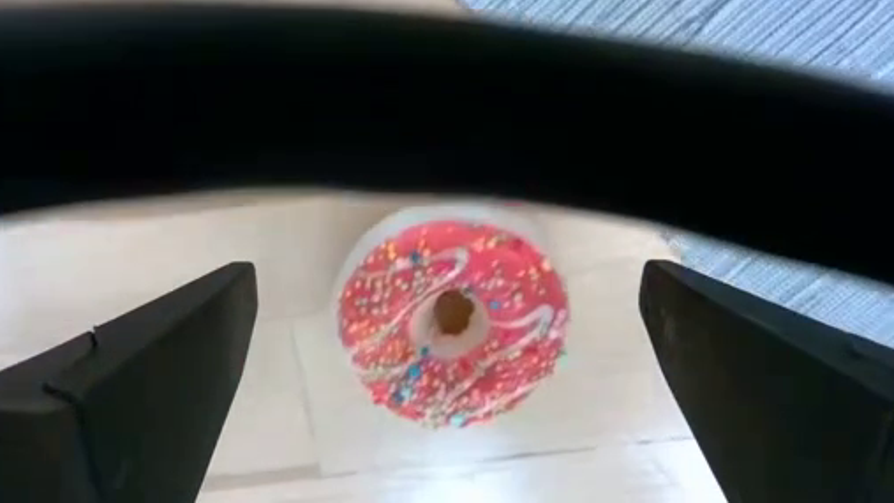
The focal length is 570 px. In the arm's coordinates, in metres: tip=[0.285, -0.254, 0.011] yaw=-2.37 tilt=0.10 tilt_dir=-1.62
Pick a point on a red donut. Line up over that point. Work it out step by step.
Red donut: pixel (450, 320)
Going straight down, the gripper lands at: (450, 275)
Gap right in the image ≈ 0.002 m
Gap up in the image ≈ -0.013 m
Image right, in the arm's axes = (cos(yaw), sin(yaw)) = (cos(-2.37), sin(-2.37)) = (-0.717, -0.697)
Image up, in the arm's axes = (-sin(yaw), cos(yaw)) = (0.697, -0.717)
Move = gap right × image right + gap up × image up = 0.002 × (-0.717, -0.697) + (-0.013) × (0.697, -0.717) = (-0.010, 0.008) m
Goal = tip + move = (0.285, -0.254) + (-0.010, 0.008) = (0.275, -0.246) m
Length of the move = √((-0.010)² + 0.008²) = 0.013 m
Already lined up (within 0.02 m)? 0.013 < 0.02, so yes
